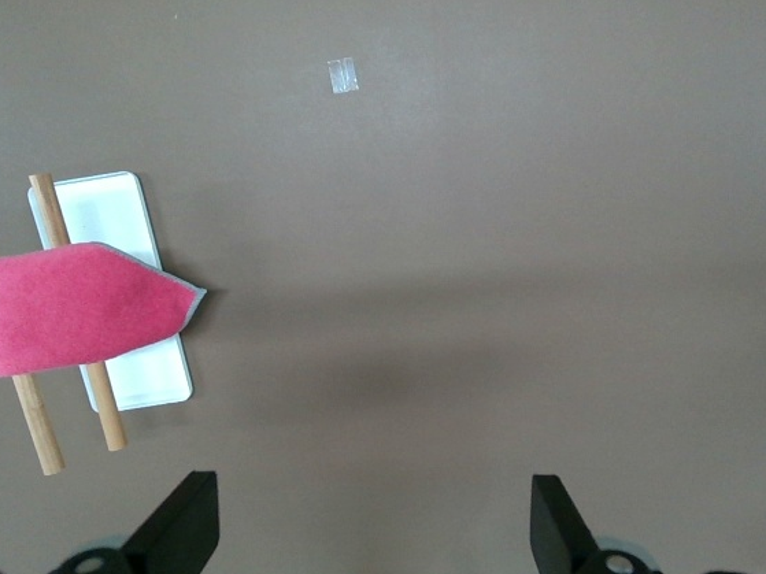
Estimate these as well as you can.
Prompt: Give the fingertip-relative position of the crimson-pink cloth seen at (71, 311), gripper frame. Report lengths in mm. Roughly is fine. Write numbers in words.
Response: left by two hundred sixty-four millimetres, then up by sixteen millimetres, then forward by two hundred sixty-two millimetres

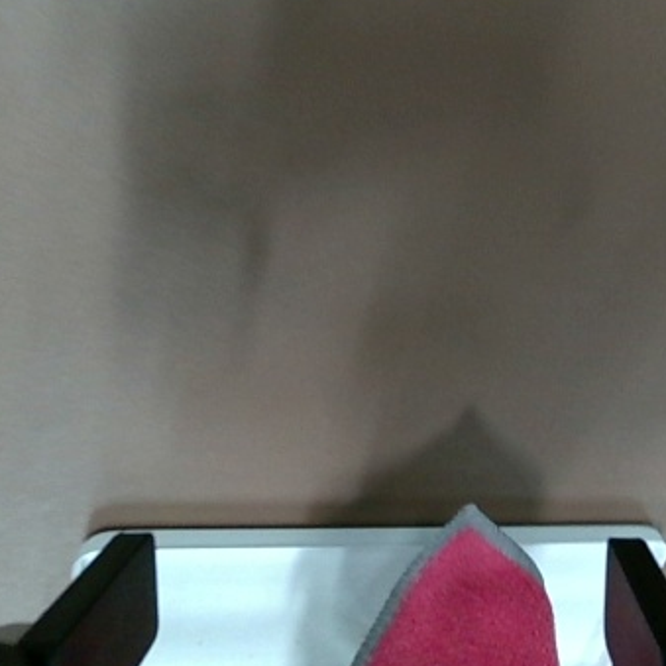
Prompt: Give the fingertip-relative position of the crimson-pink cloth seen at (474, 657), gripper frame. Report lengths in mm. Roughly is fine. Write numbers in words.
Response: right by twenty-three millimetres, then down by sixty-six millimetres, then forward by sixty-five millimetres

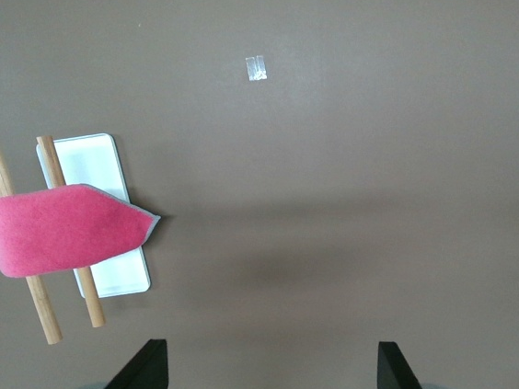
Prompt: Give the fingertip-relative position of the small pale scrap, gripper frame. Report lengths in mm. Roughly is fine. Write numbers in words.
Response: left by forty-five millimetres, then up by two hundred twenty-eight millimetres, then forward by three hundred forty-one millimetres

